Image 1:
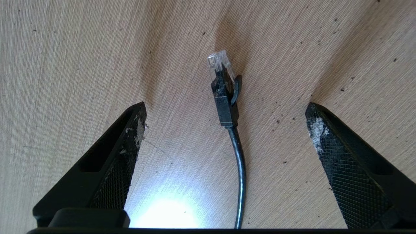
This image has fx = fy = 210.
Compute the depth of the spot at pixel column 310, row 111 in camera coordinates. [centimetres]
About 12.6 centimeters.
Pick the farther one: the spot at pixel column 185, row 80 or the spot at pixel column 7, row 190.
The spot at pixel column 7, row 190.
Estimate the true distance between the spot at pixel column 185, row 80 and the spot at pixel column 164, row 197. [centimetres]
About 11.7 centimeters.
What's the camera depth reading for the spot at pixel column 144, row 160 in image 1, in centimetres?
About 17.9 centimeters.
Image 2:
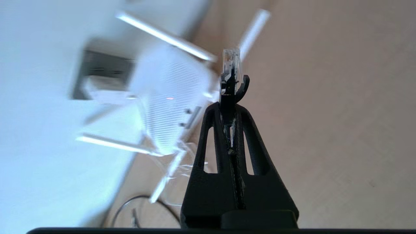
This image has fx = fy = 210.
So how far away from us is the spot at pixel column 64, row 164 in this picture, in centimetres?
About 41.3 centimeters.
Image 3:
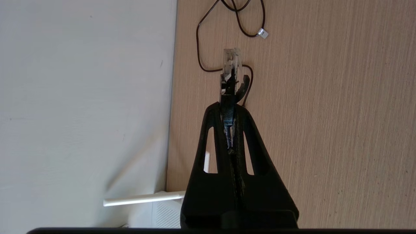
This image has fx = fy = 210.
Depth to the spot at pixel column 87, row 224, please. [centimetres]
About 38.3 centimeters.
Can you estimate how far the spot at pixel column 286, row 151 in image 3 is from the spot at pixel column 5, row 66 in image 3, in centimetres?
About 44.2 centimeters.
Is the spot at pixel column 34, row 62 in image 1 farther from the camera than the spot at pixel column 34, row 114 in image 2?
No.
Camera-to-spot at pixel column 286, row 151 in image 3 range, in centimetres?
About 37.3 centimeters.
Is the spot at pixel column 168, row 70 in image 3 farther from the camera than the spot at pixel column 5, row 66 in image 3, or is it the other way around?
The spot at pixel column 168, row 70 in image 3.
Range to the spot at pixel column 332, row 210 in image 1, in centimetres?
About 18.8 centimeters.
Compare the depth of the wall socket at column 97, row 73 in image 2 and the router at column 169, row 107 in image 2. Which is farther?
The router.
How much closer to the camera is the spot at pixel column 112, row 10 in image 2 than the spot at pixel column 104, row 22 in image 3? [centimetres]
6.9 centimeters.
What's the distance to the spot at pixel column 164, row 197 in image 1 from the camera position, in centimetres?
About 19.8 centimeters.
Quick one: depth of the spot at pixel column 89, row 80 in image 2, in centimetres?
About 33.4 centimeters.
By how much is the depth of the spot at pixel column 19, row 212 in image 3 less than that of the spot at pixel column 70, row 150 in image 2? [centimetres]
9.4 centimeters.
